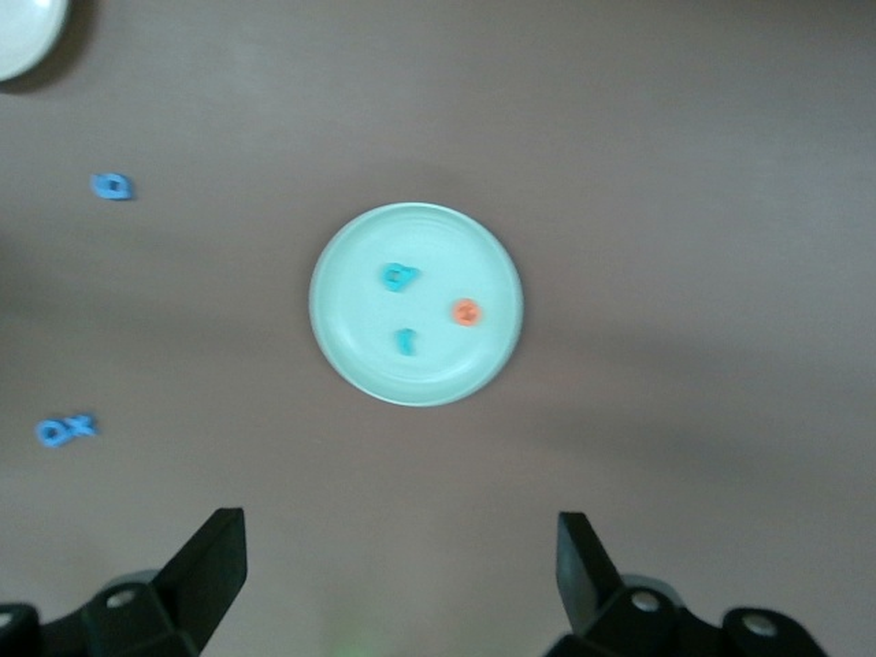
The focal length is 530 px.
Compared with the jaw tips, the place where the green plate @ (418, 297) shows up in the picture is higher.
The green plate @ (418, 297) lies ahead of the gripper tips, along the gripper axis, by 14.5 inches.
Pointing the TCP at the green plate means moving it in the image up.
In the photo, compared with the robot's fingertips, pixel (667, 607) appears lower.
